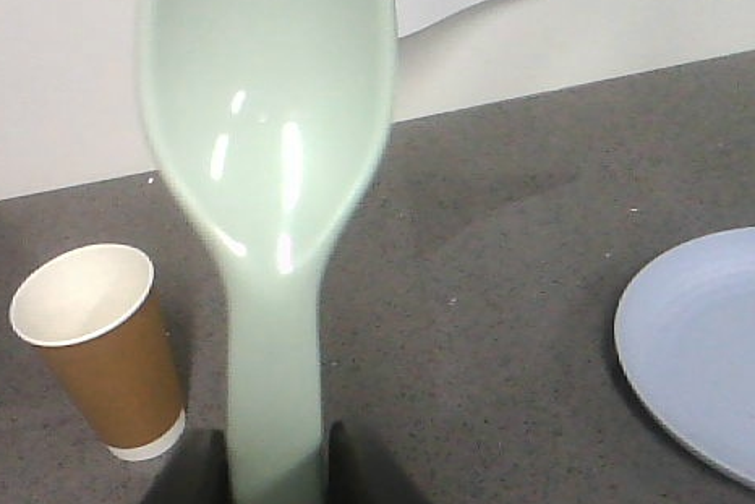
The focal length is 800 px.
Query: How long do you think the cup is (cm)? Round it.
Result: approx. 14 centimetres
Query: What gripper opening do I need for the cup (cm)? Round it.
Result: approx. 7 centimetres
Query: I want to know how far the cup is from the camera. Measure in cm. Round it.
Result: approx. 53 centimetres
